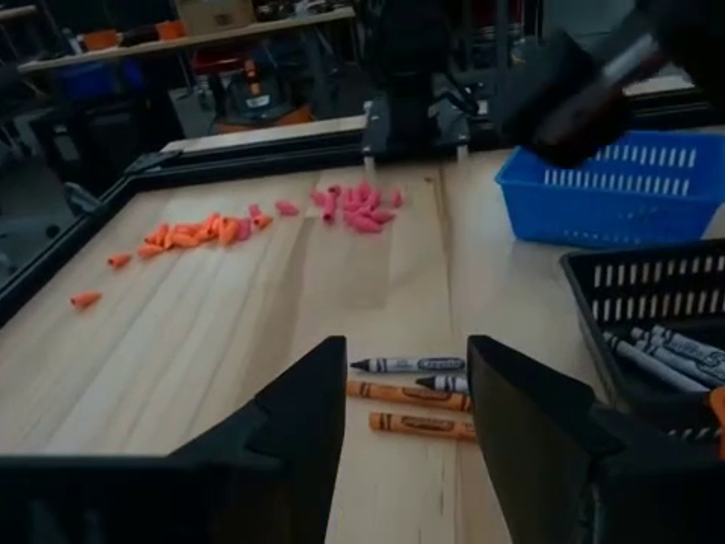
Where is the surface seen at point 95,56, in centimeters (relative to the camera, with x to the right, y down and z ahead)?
(-137.7, -111.2, 254.4)

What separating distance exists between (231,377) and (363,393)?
0.312 ft

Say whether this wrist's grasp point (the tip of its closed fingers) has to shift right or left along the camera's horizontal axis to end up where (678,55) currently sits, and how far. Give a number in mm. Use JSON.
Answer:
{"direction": "right", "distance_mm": 80}

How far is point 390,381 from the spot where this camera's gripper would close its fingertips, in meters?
0.201

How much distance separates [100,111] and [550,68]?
115.06 inches

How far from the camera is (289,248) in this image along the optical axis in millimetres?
457

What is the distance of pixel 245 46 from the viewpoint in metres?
2.574

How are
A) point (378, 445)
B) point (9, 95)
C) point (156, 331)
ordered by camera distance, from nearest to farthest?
point (378, 445) → point (156, 331) → point (9, 95)

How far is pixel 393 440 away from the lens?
0.269m

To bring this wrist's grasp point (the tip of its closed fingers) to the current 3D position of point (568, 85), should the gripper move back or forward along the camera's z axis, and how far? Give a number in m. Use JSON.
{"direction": "forward", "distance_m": 0.055}

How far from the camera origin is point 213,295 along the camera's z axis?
0.417 m

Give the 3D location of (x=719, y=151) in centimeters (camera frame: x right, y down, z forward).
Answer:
(27.1, -9.1, 36.3)

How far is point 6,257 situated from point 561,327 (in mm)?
2742

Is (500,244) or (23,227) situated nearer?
(500,244)

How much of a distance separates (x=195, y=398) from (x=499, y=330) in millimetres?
205

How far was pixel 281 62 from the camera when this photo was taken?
105.31 inches

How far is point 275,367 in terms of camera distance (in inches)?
13.10

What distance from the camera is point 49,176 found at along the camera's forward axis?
3.400 metres

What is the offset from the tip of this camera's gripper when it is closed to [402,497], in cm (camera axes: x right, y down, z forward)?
(0.8, 9.2, 13.2)

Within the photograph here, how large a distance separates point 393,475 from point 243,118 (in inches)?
89.73

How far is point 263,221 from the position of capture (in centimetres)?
50.0

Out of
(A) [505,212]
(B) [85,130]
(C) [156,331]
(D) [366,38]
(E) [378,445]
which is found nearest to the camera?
(E) [378,445]

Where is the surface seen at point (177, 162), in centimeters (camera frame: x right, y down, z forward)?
(-24.7, -14.6, 65.8)

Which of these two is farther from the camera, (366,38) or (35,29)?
(35,29)

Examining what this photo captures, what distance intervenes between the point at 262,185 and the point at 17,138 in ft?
12.835

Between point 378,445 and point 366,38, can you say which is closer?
point 378,445

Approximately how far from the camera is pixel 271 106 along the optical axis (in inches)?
91.57
